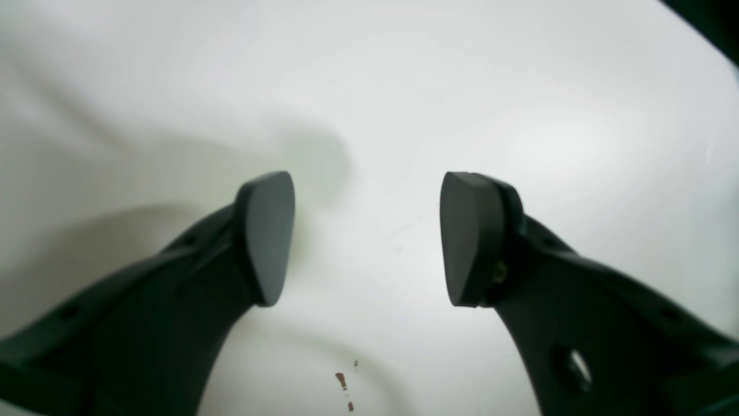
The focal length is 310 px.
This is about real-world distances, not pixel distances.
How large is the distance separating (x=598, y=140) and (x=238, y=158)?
20.9cm

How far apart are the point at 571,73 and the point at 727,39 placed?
124mm

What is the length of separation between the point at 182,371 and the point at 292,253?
0.099 metres

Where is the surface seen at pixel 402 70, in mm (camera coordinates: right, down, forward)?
(14, -76, 169)

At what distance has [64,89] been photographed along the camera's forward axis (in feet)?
0.475

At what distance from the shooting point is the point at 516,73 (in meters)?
0.180

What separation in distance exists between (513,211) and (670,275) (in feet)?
0.673

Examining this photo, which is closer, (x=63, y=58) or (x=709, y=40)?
(x=63, y=58)

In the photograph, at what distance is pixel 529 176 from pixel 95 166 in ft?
0.748

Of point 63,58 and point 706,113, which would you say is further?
point 706,113

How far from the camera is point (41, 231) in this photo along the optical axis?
0.482 feet

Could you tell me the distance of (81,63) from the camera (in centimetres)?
14.5

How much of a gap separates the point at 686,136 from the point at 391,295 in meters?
0.218

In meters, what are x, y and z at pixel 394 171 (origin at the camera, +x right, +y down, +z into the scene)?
(0.010, -0.022, 0.172)

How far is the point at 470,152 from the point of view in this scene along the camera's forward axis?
0.585 feet

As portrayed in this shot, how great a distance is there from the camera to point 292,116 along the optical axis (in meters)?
0.162

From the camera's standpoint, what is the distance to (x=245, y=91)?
0.158 metres

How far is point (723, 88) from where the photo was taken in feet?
0.666

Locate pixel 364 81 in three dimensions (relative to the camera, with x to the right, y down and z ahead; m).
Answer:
(-0.006, -0.069, 0.167)

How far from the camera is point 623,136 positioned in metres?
0.194
